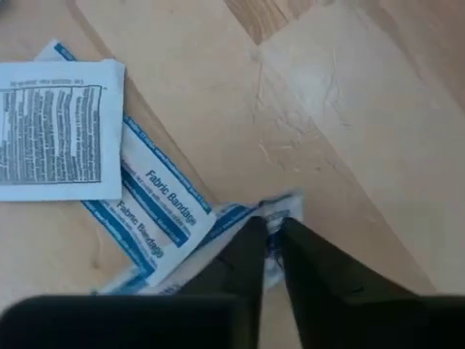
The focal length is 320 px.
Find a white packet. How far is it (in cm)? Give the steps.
Location: (47, 116)
Endpoints: (49, 62), (51, 200)
Size in pixels = √((51 - 49)² + (200 - 62)²) = 138 px
Real size ≈ 4.1 cm
Depth = focal length · real size / size in pixels = 320 · 4.1 / 138 = 9.5 cm
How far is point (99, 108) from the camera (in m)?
0.089
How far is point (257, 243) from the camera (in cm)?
8.4
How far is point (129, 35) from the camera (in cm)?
9.4
